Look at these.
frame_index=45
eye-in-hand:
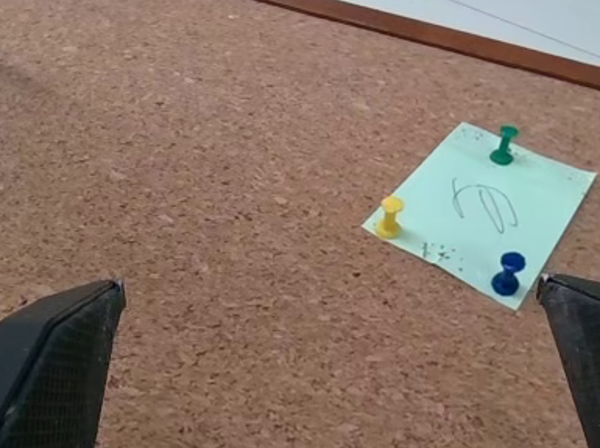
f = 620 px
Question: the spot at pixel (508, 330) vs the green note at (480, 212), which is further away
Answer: Of the spot at pixel (508, 330) and the green note at (480, 212), the one with the larger depth is the green note at (480, 212).

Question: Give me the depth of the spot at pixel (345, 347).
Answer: In this image, the depth of the spot at pixel (345, 347) is roughly 6.0 inches.

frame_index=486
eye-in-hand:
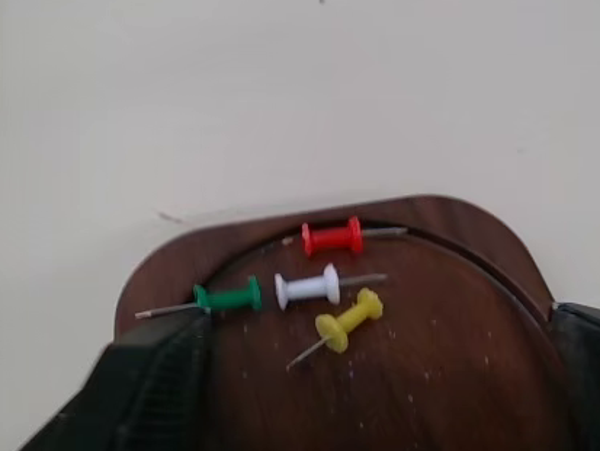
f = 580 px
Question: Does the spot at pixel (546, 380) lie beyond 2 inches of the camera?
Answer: yes

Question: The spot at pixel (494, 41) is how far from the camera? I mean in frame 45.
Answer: The camera sees the spot at pixel (494, 41) at a depth of 10.9 inches.

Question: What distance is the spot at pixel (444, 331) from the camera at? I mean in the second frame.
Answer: The image puts the spot at pixel (444, 331) at a depth of 4.6 inches.

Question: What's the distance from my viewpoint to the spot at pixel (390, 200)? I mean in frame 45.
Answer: Seen from the camera, the spot at pixel (390, 200) lies at a depth of 7.0 inches.

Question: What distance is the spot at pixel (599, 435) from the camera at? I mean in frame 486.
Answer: In camera coordinates, the spot at pixel (599, 435) has a depth of 3.3 inches.

